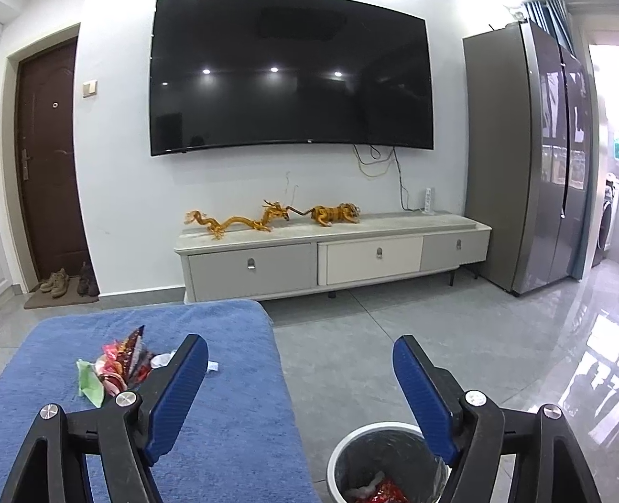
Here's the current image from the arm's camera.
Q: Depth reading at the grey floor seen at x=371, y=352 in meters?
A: Depth: 1.2m.
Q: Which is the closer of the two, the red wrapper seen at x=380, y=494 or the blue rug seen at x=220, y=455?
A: Closer: the blue rug
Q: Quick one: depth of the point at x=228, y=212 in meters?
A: Approximately 1.5m.
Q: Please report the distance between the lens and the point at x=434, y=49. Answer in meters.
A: Roughly 1.5m.
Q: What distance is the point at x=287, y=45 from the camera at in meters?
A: 1.2m, roughly.
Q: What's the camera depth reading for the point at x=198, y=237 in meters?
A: The camera is 1.3m from the point at x=198, y=237.
